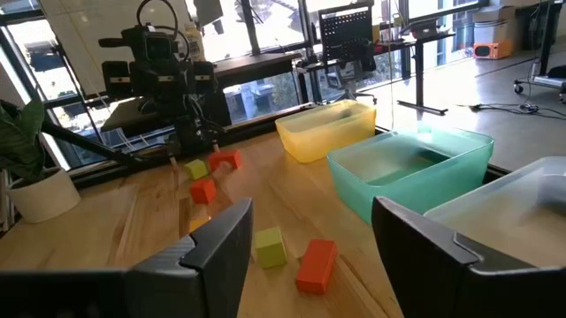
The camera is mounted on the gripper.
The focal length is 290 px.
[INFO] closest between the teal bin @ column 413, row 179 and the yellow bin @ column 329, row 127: teal bin
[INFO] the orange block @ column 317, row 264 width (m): 0.031
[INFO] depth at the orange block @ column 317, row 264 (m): 0.298
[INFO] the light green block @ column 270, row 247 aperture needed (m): 0.030
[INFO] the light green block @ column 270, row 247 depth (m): 0.317
